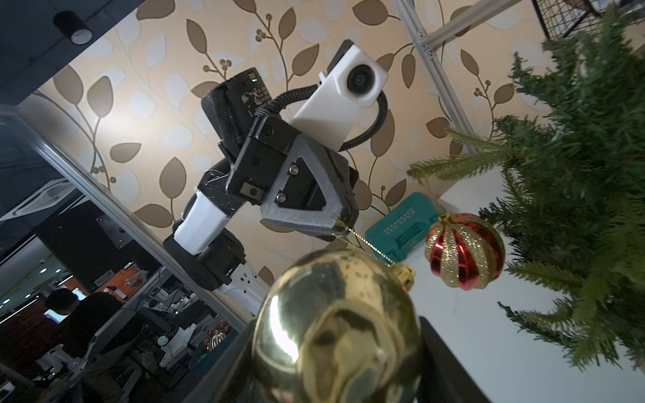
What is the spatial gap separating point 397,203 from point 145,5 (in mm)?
924

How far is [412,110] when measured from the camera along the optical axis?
831 millimetres

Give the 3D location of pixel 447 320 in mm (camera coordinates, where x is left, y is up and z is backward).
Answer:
(-265, -235, -507)

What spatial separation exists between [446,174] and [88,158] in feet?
2.93

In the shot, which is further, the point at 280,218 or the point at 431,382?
the point at 280,218

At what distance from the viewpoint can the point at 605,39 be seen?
0.499ft

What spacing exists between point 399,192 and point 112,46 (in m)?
0.94

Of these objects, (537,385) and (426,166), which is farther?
(537,385)

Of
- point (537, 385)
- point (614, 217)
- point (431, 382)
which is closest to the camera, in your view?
point (431, 382)

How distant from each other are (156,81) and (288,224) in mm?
735

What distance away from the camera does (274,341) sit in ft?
0.25

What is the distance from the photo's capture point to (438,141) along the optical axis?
0.87 metres

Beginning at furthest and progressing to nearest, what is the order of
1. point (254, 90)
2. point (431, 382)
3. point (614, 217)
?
point (254, 90) > point (614, 217) > point (431, 382)

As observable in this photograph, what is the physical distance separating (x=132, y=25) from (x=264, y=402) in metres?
0.88

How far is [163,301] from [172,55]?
2.667 feet

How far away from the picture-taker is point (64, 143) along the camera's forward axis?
0.67 meters

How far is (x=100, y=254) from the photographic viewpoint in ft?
2.54

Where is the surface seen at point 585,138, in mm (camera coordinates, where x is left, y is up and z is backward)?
(-214, 48, -188)

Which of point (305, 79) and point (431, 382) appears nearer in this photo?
point (431, 382)

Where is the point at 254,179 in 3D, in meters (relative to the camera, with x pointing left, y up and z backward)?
(0.059, 0.018, -0.212)

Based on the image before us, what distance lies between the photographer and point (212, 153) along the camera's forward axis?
2.474ft

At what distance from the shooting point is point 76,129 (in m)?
0.66

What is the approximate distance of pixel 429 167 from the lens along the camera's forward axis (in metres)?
0.24
